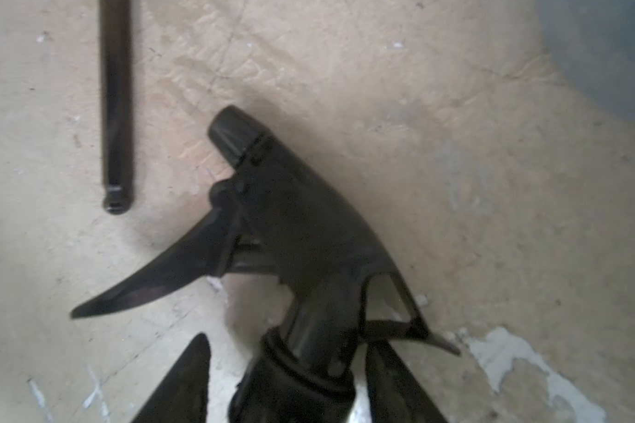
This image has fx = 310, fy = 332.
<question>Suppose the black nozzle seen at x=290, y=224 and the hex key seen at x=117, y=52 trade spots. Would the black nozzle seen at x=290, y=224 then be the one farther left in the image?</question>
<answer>Yes.</answer>
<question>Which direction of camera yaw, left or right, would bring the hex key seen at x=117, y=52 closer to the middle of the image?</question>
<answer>Left.</answer>
